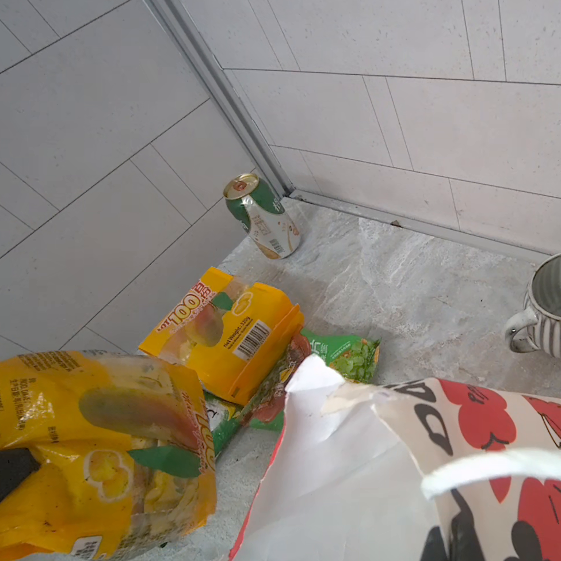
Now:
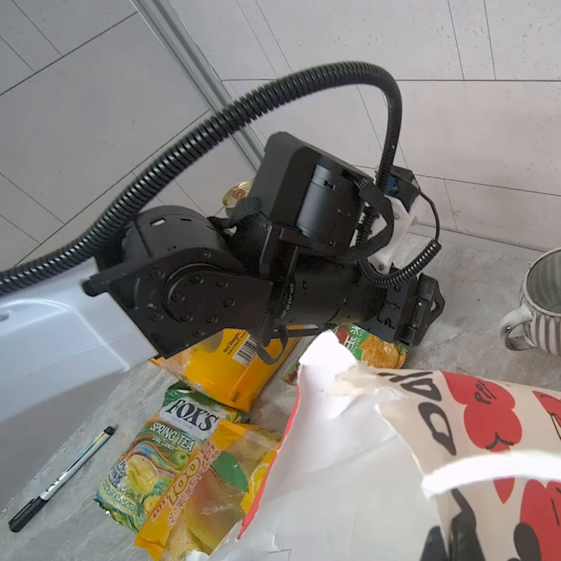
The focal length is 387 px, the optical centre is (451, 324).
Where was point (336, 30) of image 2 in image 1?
[345, 23]
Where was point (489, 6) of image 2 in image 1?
[504, 7]
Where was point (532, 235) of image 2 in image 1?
[536, 237]
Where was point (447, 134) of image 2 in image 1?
[454, 134]
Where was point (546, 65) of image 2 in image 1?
[559, 69]
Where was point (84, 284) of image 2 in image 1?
moved
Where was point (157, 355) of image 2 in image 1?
moved
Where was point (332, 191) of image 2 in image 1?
moved
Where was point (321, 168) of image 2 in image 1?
moved
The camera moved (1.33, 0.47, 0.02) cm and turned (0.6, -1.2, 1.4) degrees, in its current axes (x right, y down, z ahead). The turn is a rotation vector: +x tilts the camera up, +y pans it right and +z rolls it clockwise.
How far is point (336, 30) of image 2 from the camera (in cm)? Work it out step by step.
In image 1: (345, 23)
Lens distortion: small, but non-square pixels can throw off triangulation
Estimated depth ≈ 44.1 cm
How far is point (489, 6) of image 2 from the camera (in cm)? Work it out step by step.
In image 1: (504, 7)
Lens distortion: small, but non-square pixels can throw off triangulation
Estimated depth ≈ 34.2 cm
